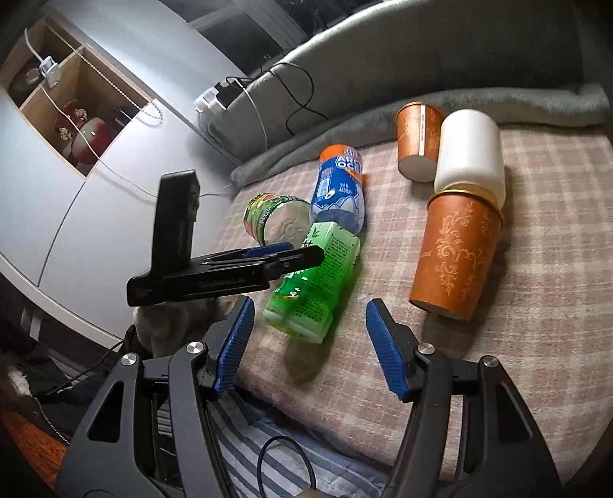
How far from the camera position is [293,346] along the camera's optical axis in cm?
25.4

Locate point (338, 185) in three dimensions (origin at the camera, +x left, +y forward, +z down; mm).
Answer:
(-35, 266, -65)

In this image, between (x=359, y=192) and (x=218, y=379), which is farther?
(x=359, y=192)

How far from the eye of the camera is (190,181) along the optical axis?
0.164 metres

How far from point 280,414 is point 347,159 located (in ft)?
1.180

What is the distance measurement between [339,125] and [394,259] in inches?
10.57

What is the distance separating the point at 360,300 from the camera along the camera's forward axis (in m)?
0.235

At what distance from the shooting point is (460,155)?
16.2cm

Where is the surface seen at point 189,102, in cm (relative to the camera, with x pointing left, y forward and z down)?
(35.9, 56.0, -42.3)

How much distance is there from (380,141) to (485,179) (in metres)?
0.240

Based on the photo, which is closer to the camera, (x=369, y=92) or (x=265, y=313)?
(x=265, y=313)

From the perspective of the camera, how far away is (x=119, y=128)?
45.9 centimetres

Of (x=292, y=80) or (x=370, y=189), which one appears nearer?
(x=370, y=189)

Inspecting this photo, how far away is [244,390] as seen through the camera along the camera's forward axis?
292mm

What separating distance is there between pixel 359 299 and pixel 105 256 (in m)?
0.595

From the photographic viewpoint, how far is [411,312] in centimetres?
19.2

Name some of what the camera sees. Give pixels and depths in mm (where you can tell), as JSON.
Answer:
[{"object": "white cup", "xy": [471, 153], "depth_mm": 155}, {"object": "white cabinet", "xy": [95, 172]}, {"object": "folded grey blanket", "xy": [498, 103]}]

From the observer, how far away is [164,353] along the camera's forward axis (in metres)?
0.174
